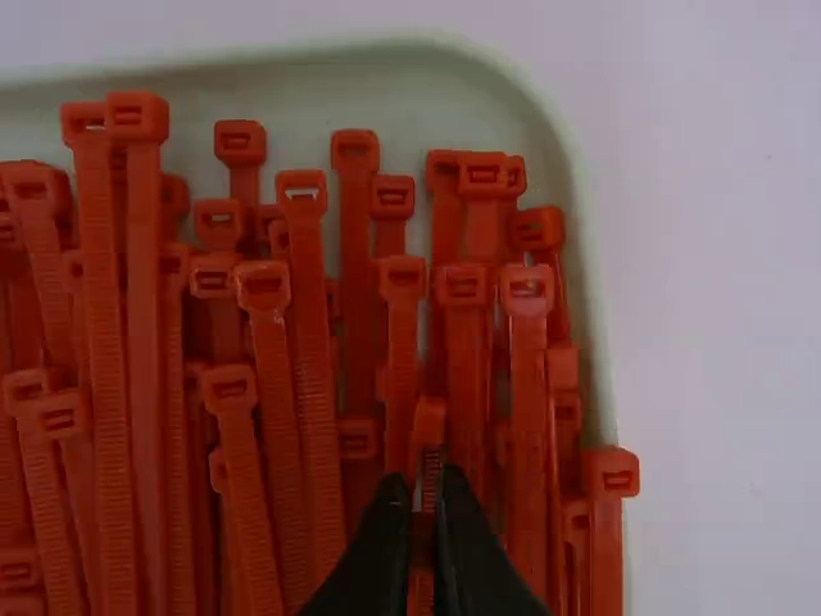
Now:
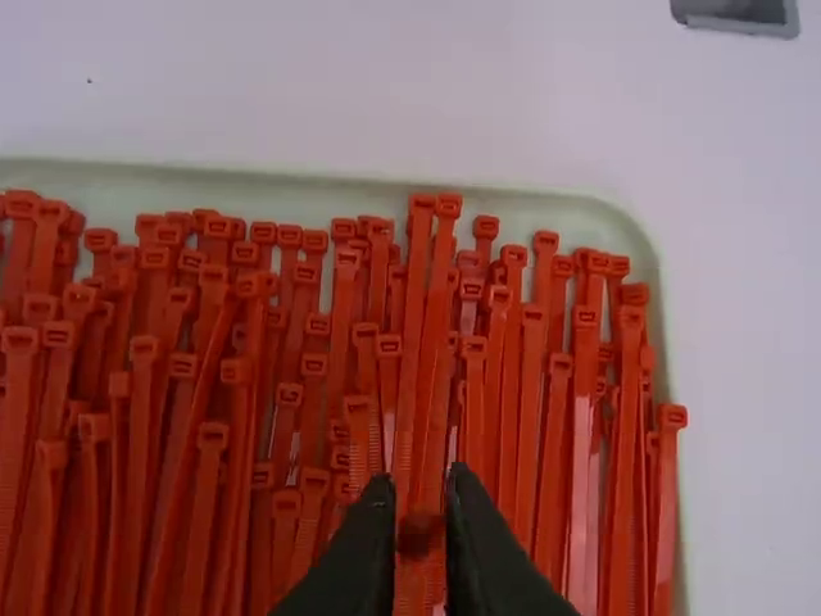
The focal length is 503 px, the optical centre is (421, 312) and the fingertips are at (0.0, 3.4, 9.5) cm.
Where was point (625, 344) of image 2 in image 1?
[515, 346]
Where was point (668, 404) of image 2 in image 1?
[604, 455]
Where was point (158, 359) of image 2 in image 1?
out of view
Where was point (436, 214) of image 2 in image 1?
[116, 139]
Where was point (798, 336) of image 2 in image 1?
out of view
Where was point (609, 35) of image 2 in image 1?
out of view
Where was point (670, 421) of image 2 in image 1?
[607, 488]
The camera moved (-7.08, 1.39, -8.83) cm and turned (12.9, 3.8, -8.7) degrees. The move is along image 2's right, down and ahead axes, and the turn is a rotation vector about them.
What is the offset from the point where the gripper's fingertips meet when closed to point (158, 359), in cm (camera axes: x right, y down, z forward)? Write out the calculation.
In image 1: out of view, so can't triangulate
Depth ≈ 15.9 cm
Right of the camera = (x - centre x) · depth / focal length = (158 - 421) · 15.9 / 503 = -8.3 cm
Down from the camera = (y - centre y) · depth / focal length = (359 - 312) · 15.9 / 503 = 1.5 cm
Offset = (right, down, depth) - fingertips = (-8.3, 1.5, 15.9) - (0.0, 3.4, 9.5) = (-8.3, -1.9, 6.4) cm
Would closing now pinch that exact spot? no
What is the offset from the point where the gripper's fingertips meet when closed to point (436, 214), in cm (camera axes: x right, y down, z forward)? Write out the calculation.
In image 1: (116, 139)
Lens distortion: small
Without the rotation = (116, 139) rotated by (-12.9, -3.8, 8.7) degrees = (110, 209)
Parallax in x = 110 - 436 = -326 px
Pixels from centre = 110 - 421 = -311 px
Depth = (focal length · move right - pixels from centre · move ahead) / parallax = (503 · (-7.08) - (-311) · (-8.83)) / (-326) = (-3561.24 - 2746.13) / (-326) = -6307.37 / (-326) = 19.3 cm
Right of the camera = (x - centre x) · depth / focal length = (436 - 421) · 19.3 / 503 = 0.6 cm
Down from the camera = (y - centre y) · depth / focal length = (214 - 312) · 19.3 / 503 = -3.8 cm
Offset = (right, down, depth) - fingertips = (0.6, -3.8, 19.3) - (0.0, 3.4, 9.5) = (0.6, -7.2, 9.8) cm
Would closing now pinch that exact spot? no
